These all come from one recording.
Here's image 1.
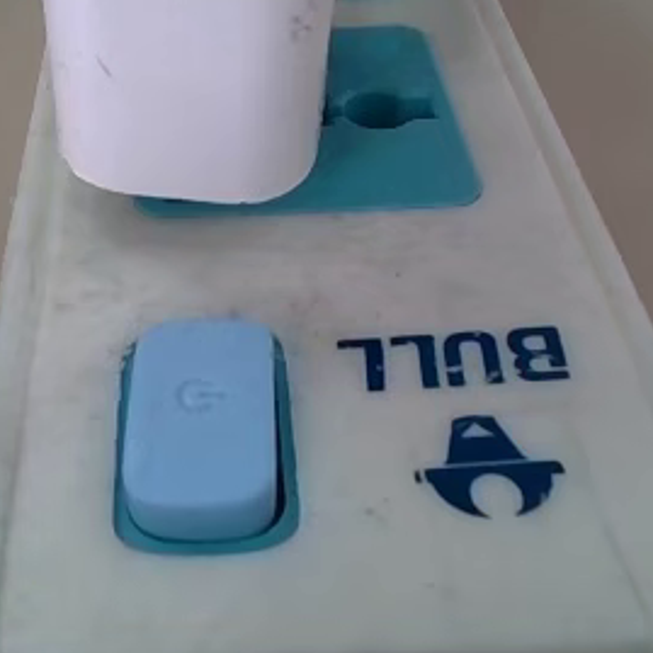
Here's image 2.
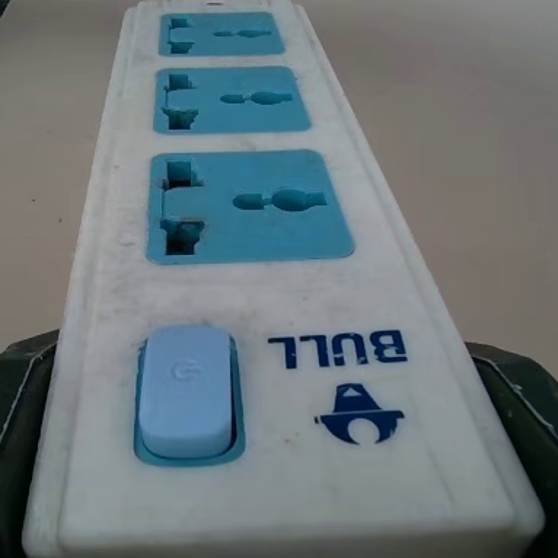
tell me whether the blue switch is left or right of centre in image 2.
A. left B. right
A.
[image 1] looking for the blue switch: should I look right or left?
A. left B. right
A.
